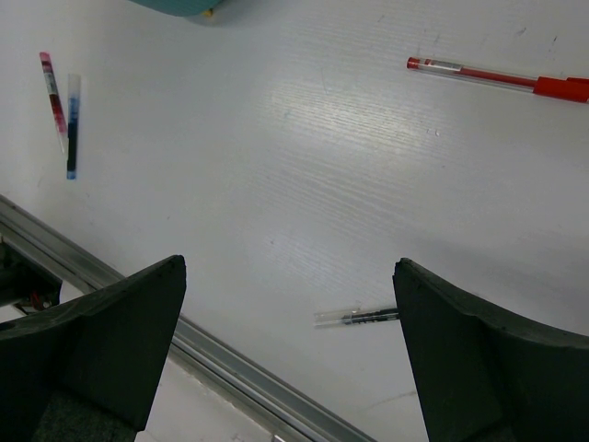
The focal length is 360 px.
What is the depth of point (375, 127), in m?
0.284
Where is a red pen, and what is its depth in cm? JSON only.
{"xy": [573, 89], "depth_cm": 21.5}
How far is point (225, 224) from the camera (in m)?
0.377
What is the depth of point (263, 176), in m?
0.344
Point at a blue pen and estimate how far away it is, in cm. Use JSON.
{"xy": [75, 80], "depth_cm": 47.1}
